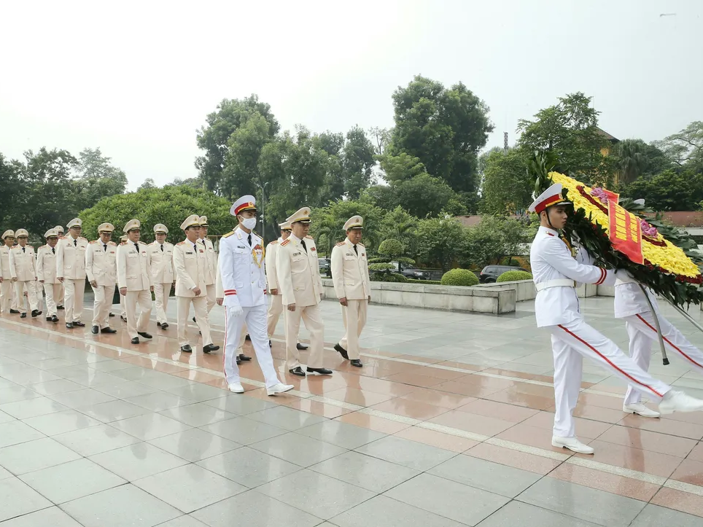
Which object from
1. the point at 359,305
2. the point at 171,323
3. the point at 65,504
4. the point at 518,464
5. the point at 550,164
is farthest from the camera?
the point at 171,323

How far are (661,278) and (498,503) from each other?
234 centimetres

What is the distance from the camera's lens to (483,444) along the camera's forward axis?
4.18 m

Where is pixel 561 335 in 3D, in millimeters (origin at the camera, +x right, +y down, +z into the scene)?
(1511, 519, 4079)

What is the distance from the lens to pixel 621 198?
18.2ft

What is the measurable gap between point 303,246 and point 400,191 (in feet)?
113

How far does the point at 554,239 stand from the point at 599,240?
1.69 feet

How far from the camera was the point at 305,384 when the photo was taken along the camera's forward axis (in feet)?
19.6

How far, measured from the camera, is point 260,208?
145 feet

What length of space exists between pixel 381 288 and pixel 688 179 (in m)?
36.0

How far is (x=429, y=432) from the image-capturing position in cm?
443

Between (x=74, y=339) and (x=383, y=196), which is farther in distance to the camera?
(x=383, y=196)

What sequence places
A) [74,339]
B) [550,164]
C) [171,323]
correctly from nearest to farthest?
[550,164] < [74,339] < [171,323]

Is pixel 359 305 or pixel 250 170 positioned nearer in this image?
pixel 359 305

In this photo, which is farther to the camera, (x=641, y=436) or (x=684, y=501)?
(x=641, y=436)

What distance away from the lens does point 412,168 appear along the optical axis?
138 feet

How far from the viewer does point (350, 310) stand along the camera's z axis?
677cm

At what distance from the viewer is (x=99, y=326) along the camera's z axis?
31.6 feet

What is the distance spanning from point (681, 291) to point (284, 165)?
36.7 m

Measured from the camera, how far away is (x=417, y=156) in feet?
155

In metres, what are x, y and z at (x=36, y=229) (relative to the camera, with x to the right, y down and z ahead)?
(-20.97, -2.28, 36.55)

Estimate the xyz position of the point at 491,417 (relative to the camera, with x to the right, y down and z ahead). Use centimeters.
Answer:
(119, 132, 483)

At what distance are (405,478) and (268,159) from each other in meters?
37.5
